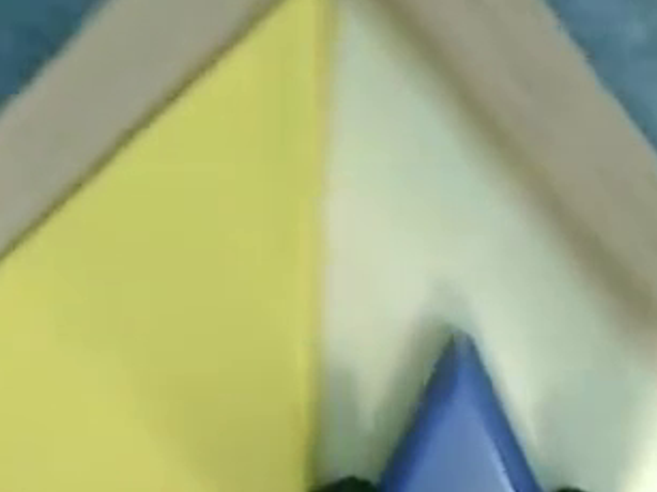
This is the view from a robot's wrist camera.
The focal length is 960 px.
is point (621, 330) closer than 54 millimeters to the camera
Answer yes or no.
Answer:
no
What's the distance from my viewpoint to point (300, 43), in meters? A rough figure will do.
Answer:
around 0.10 meters
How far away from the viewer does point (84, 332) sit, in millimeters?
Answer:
around 115 millimeters
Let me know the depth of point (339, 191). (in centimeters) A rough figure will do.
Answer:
around 11 centimeters
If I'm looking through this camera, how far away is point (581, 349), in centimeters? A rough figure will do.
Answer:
around 11 centimeters
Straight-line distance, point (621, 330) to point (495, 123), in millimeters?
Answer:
around 29 millimeters
